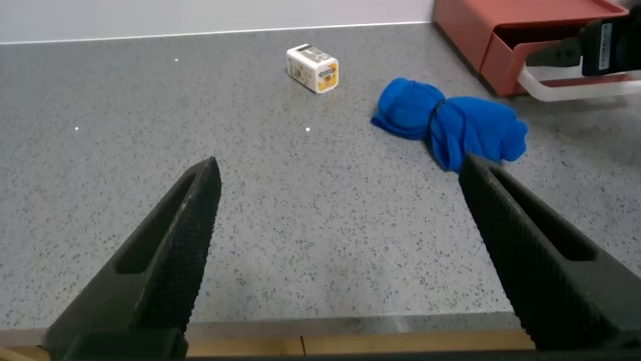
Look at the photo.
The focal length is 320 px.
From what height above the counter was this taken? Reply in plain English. It's 10.1 in up.
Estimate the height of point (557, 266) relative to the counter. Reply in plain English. Its height is 7.4 in.
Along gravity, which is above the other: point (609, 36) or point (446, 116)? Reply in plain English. Point (609, 36) is higher.
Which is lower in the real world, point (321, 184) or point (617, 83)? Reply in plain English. Point (321, 184) is lower.
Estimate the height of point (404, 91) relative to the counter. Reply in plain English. Its height is 1.8 in.
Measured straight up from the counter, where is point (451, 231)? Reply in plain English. It's 0.0 in up.
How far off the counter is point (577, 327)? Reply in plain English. Its height is 7.3 in.
